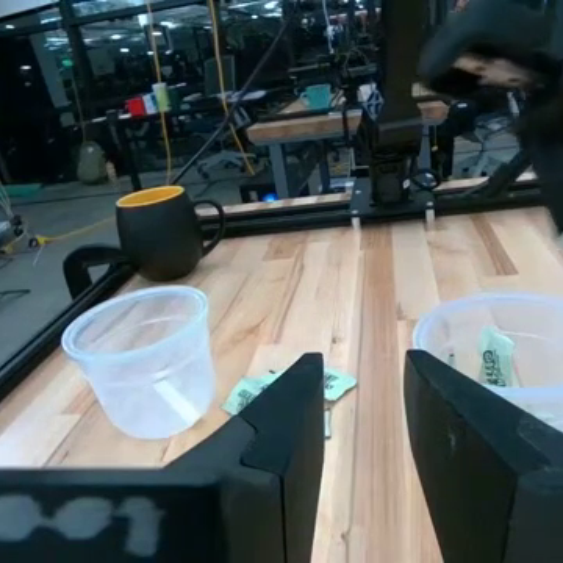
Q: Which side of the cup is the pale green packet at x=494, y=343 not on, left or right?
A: left
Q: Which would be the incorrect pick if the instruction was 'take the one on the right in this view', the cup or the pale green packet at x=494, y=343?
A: the cup
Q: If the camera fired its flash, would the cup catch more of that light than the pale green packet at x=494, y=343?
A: no
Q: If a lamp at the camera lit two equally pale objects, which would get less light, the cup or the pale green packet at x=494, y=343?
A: the cup
